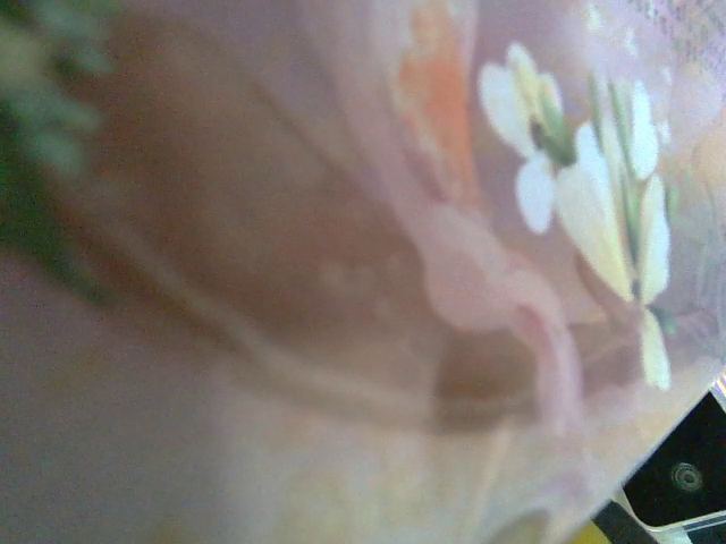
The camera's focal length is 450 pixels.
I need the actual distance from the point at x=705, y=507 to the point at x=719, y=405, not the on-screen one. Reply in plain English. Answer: The Euclidean distance from the point at x=705, y=507 to the point at x=719, y=405 measures 3.2 cm.
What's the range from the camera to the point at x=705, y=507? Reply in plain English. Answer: The point at x=705, y=507 is at a depth of 13.8 cm.
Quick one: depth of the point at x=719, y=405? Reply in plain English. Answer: The point at x=719, y=405 is at a depth of 14.5 cm.
